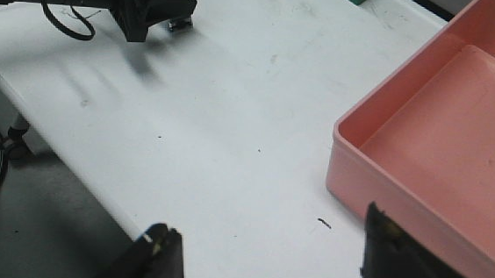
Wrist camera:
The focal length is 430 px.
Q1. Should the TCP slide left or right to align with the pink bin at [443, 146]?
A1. right

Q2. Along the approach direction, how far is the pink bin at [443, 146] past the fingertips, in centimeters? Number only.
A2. 34

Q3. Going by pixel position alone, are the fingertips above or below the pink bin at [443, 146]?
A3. below

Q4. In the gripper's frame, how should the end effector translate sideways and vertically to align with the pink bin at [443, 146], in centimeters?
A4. right: 19, then down: 11

